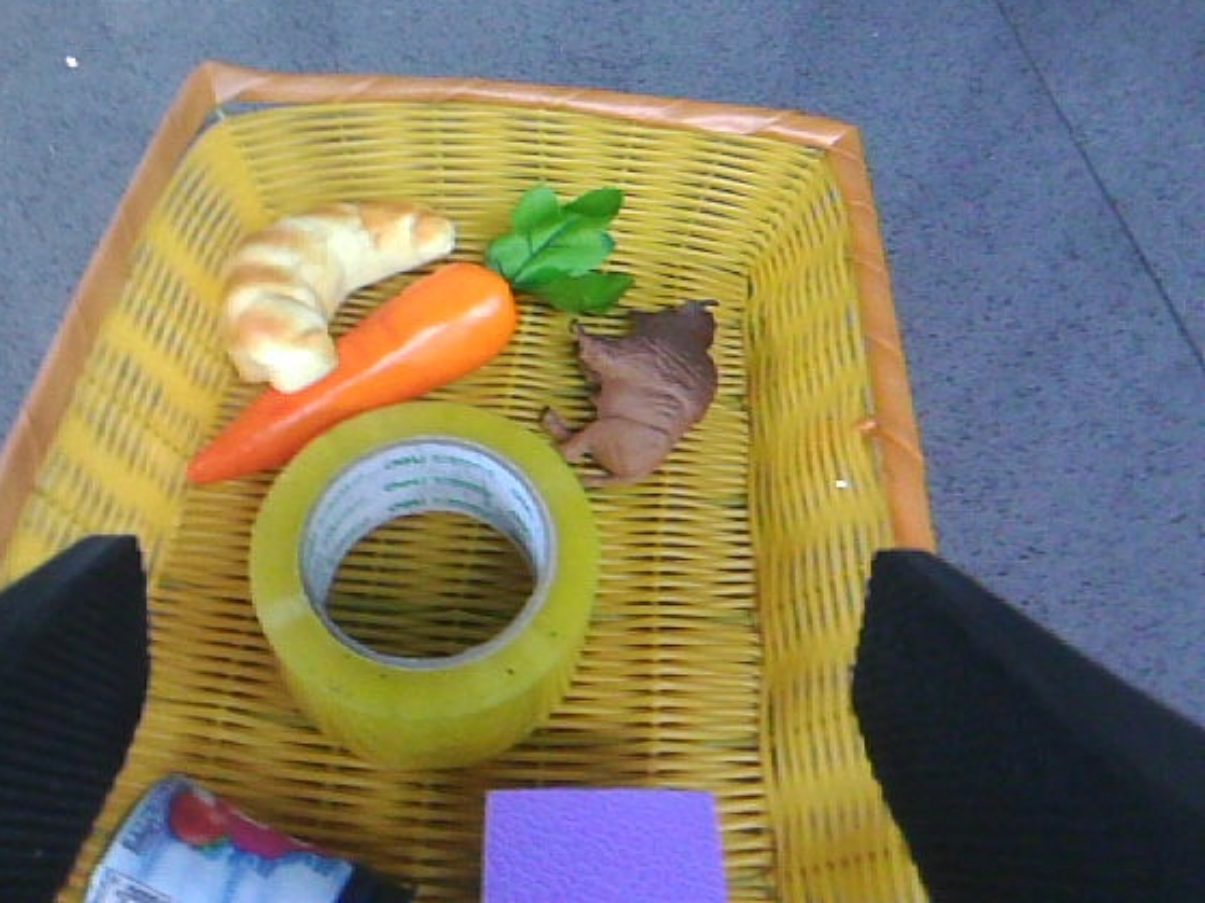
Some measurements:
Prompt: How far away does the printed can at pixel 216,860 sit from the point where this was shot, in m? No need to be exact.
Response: 0.28 meters

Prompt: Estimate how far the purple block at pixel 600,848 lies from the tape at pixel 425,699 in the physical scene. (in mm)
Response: 65 millimeters

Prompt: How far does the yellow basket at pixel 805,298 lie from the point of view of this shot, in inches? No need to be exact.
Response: 17 inches

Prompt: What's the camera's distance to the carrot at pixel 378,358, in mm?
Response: 406 millimeters

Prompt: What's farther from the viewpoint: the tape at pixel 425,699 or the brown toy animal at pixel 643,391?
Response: The brown toy animal

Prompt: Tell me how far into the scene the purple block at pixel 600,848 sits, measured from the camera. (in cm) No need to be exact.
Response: 27 centimeters

